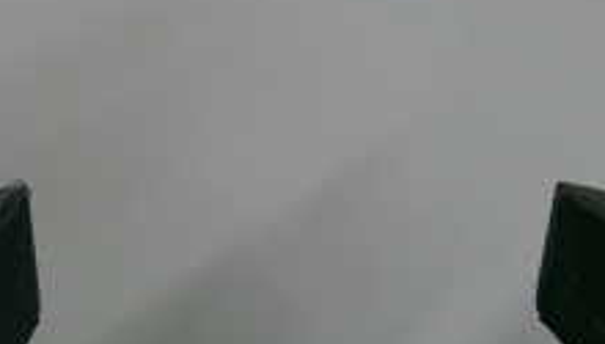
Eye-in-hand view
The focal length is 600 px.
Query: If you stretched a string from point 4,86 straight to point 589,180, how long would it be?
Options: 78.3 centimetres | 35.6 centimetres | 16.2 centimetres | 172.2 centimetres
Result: 16.2 centimetres
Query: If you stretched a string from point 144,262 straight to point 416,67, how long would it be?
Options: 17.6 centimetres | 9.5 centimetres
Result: 9.5 centimetres
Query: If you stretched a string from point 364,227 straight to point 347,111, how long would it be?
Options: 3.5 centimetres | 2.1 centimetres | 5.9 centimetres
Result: 3.5 centimetres
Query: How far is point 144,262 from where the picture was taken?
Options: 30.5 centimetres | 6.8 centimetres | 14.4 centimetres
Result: 14.4 centimetres
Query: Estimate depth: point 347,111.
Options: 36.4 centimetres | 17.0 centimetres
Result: 17.0 centimetres
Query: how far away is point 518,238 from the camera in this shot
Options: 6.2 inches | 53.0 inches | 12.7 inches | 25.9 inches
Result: 6.2 inches
